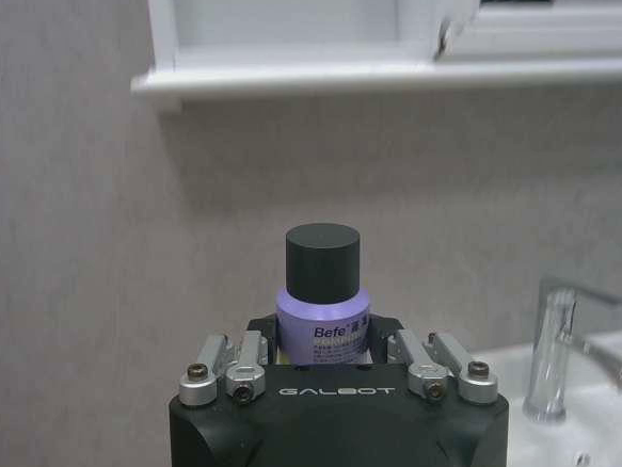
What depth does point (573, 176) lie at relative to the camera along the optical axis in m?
0.614

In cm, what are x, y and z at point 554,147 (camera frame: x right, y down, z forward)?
(34.6, -12.3, 60.0)

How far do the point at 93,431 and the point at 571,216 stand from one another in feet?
2.381

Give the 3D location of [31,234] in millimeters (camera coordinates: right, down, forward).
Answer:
(-326, 1, 478)

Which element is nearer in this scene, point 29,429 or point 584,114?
point 29,429

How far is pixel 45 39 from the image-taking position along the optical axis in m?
0.452

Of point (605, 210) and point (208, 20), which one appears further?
point (605, 210)

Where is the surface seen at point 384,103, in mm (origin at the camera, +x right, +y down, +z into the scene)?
(94, -167, 538)

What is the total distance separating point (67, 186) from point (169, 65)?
198mm

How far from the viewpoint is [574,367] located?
636 mm

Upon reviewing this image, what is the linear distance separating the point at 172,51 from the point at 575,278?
0.639m

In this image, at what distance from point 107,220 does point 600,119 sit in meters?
0.687

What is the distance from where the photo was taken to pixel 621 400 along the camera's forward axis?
627 millimetres

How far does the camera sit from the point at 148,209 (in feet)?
1.641

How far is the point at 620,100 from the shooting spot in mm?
611

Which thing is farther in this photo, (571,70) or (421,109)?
(421,109)

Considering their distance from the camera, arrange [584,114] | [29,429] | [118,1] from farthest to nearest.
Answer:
[584,114]
[29,429]
[118,1]

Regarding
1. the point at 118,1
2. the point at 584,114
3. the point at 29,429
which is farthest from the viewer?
the point at 584,114

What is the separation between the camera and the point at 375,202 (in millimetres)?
556

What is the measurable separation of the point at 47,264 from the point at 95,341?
110 millimetres

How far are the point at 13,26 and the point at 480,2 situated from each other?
1.644 feet

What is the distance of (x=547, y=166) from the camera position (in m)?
0.603

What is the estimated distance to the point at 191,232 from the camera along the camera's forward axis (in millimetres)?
514
